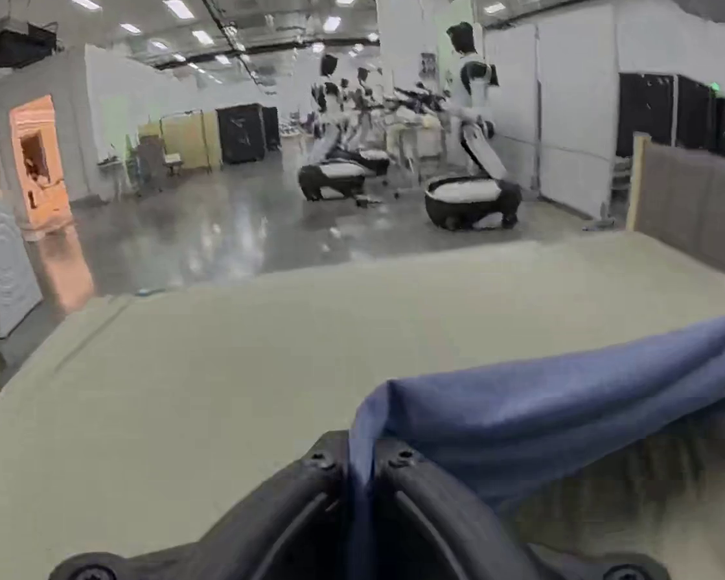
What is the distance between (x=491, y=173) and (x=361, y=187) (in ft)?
5.087

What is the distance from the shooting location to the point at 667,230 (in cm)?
100.2

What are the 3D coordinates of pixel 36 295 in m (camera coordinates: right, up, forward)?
(-2.360, -0.072, 1.983)

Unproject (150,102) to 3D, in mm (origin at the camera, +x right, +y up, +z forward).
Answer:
(-4591, 4032, 6416)

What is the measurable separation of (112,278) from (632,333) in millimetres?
3082

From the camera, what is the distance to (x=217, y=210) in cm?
397.7

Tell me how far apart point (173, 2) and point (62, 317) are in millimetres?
6268

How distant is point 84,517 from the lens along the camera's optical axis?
339mm

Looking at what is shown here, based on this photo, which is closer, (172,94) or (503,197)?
(503,197)

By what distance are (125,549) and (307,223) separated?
119.23 inches

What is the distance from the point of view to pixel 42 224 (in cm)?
469.5

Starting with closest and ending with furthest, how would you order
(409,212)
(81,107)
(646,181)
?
(646,181), (409,212), (81,107)

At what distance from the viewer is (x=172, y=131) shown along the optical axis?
6363mm

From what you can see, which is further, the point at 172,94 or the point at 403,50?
the point at 172,94

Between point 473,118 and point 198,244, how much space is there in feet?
7.894

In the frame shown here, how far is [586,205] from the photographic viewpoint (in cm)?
269.9

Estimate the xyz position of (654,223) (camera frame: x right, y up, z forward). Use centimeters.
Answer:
(107.3, 23.2, 106.4)

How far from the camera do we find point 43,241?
376.3cm

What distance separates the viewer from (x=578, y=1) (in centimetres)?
563.7

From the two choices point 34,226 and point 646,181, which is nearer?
point 646,181

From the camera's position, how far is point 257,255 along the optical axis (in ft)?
8.500

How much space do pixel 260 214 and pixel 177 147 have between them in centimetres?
447.4

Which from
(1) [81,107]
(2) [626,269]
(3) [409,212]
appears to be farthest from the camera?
(1) [81,107]
